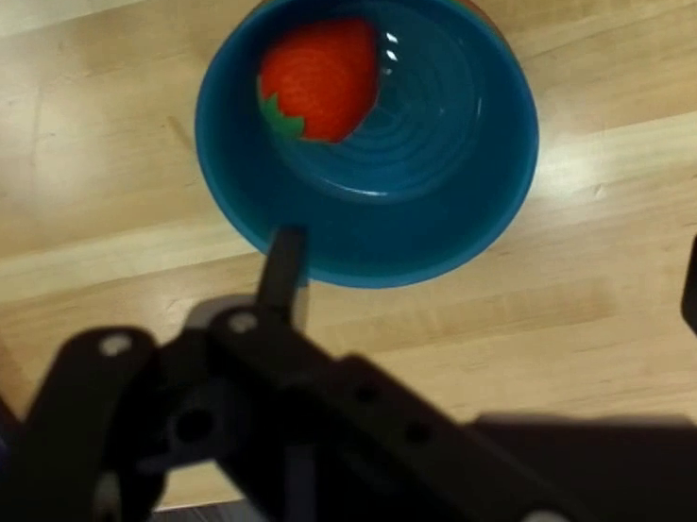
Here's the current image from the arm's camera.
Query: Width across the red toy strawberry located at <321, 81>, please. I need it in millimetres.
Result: 47 millimetres
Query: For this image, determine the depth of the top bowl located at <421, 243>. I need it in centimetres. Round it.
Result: 29 centimetres
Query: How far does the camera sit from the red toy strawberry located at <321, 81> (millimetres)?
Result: 248 millimetres
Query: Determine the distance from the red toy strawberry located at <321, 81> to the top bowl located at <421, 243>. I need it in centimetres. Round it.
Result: 8 centimetres
